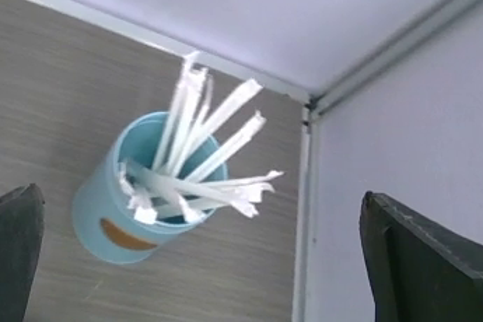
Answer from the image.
**Question:** Tell me the along-axis distance from the gripper's tips to the light-blue cup.
**Answer:** The light-blue cup is 6.9 inches ahead.

**Question:** Give the horizontal offset in the image from the fingertips to the light-blue cup.
**Answer:** Roughly 3.6 inches to the left for the light-blue cup.

